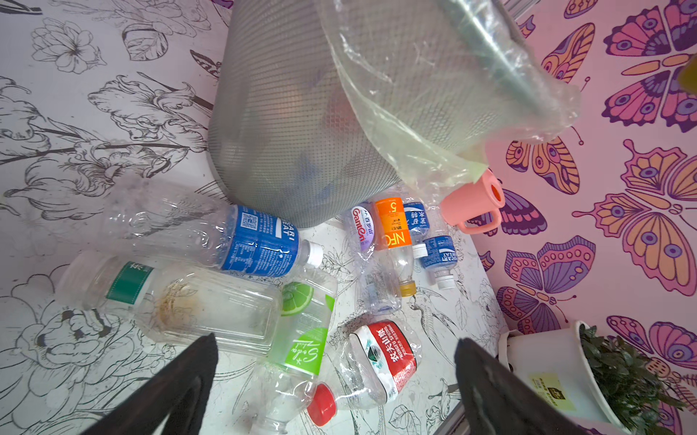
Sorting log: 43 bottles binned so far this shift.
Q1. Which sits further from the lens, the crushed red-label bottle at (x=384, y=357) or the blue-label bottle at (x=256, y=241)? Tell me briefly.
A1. The crushed red-label bottle, by depth.

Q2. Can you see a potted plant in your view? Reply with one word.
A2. Yes

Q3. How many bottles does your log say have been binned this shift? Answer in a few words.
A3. 43 bottles

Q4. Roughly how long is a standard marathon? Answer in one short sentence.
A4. A marathon is about 42.2 kilometres long.

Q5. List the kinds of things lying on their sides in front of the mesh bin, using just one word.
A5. Bottles

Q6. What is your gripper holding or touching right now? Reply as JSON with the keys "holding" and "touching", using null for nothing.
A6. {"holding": null, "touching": null}

